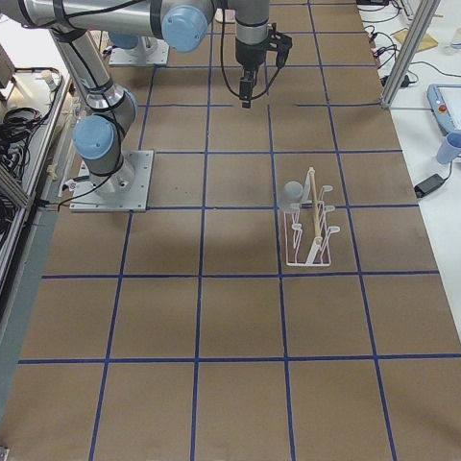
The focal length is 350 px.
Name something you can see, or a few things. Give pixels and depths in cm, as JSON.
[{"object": "black power adapter", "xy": [425, 186], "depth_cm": 127.7}, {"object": "aluminium frame post", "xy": [422, 18], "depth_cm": 110.3}, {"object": "white wire cup rack", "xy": [306, 233], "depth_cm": 112.7}, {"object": "blue cup on desk", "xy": [453, 143], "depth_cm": 130.1}, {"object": "paper cup on desk", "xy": [460, 37], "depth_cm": 167.3}]
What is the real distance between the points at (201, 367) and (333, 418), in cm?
35.3
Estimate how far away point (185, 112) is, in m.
1.40
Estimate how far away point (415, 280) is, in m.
1.05
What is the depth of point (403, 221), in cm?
114.8
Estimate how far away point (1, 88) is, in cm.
233.0
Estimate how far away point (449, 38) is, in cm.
172.9
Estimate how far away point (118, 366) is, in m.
0.94
